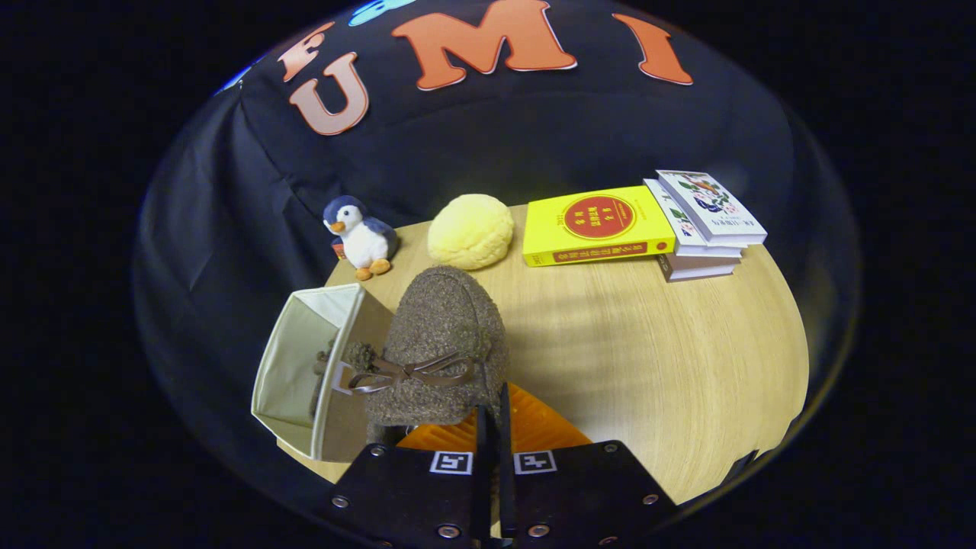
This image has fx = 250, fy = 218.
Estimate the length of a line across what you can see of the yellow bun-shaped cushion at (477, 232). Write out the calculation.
Actual span ≈ 15.4 cm
Edge pixels: (433, 220), (511, 242)
Span in the image = √((511 − 433)² + (242 − 220)²) = 81 px
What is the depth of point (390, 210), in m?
0.805
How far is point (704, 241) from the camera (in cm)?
30.6
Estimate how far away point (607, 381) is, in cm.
29.2
